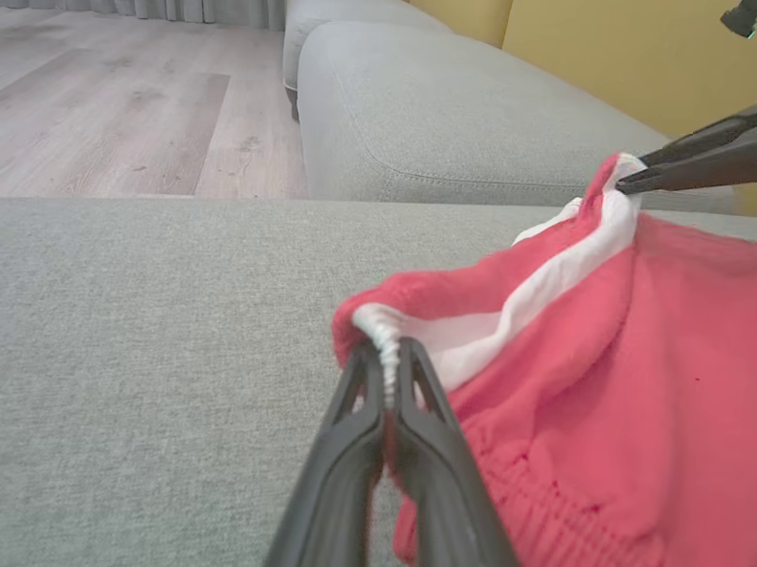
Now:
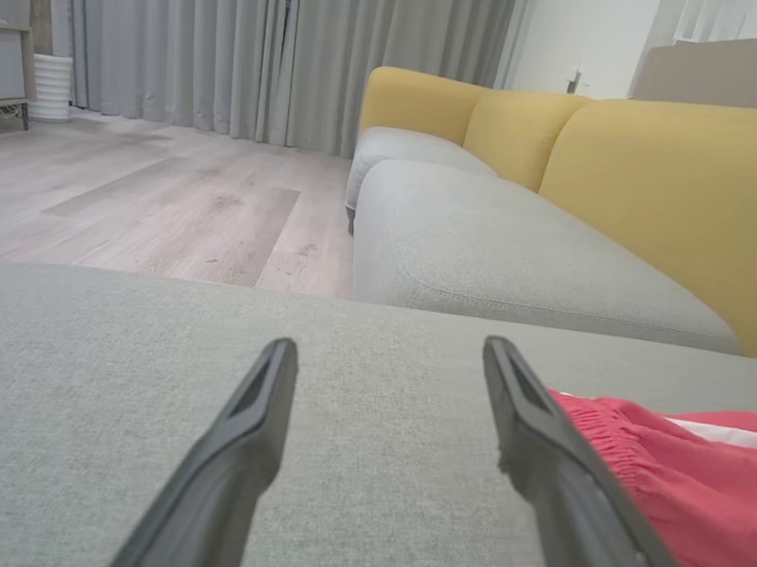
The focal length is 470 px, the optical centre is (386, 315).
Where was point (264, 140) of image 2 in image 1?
[178, 17]
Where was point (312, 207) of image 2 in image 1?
[246, 92]
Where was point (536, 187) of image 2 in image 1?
[499, 42]
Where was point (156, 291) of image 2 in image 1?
[43, 220]
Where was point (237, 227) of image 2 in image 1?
[164, 125]
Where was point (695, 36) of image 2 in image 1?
out of view
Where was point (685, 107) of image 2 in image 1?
out of view
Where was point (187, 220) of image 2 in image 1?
[102, 124]
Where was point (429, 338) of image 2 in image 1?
[422, 239]
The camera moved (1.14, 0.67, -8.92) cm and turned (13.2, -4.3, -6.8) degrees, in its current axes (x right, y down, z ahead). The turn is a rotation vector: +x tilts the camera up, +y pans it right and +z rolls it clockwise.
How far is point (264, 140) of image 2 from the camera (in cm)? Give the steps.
Same point in image 1: (178, 17)
Lens distortion: too large to triangulate
Depth ≈ 346.7 cm
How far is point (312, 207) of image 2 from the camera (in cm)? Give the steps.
Same point in image 1: (246, 92)
Lens distortion: small
Corrected for the turn = (246, 92) rotated by (-13.2, 4.3, 6.8) degrees = (312, 205)
Parallax in y = 205 − 207 = -2 px, too small to triangulate
Depth ≈ 209.4 cm
